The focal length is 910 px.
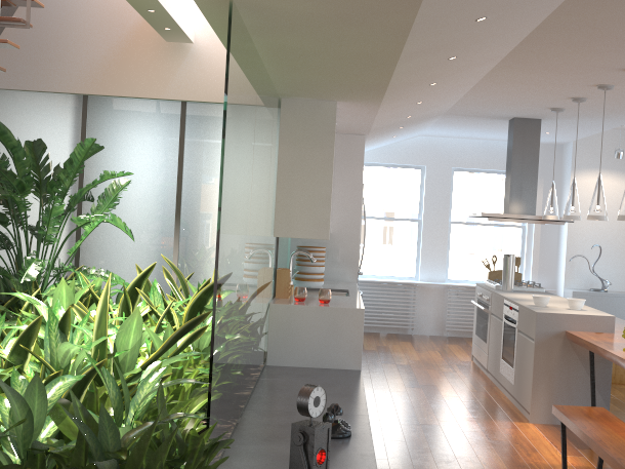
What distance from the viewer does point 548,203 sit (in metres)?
7.97

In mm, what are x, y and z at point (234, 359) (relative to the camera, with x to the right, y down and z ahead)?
(-369, 592, 4342)

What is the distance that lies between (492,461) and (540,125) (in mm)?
4249

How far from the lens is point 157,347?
14.6ft

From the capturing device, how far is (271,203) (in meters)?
6.17

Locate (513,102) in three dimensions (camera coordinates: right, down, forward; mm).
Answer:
(1737, -1141, 7742)

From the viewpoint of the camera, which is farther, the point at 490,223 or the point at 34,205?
the point at 490,223

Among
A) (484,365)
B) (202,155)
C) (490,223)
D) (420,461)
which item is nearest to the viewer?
(420,461)

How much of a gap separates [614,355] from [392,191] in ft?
20.8

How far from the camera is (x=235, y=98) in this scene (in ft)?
12.4

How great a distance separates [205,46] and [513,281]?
3.64 m

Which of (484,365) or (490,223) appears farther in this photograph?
(490,223)

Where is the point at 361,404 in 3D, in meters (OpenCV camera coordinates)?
(0.28, 0.99, 5.28)

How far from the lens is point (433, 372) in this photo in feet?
28.7

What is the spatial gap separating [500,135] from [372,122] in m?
3.51

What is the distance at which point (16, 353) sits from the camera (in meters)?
3.81

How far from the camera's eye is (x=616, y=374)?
28.0 feet

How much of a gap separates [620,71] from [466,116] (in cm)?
316

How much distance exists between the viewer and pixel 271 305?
6478mm

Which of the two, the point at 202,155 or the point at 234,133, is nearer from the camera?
the point at 234,133

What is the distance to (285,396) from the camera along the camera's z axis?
5421 mm

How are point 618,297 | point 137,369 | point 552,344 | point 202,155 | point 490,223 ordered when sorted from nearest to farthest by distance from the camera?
point 137,369
point 552,344
point 202,155
point 618,297
point 490,223

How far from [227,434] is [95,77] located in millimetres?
3724
